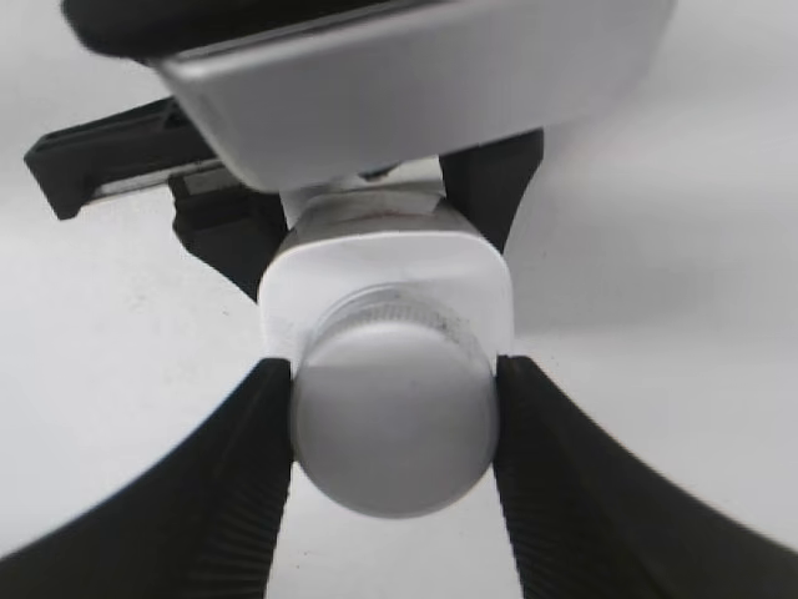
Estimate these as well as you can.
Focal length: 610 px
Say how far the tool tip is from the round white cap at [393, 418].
I'd put it at 15 millimetres.
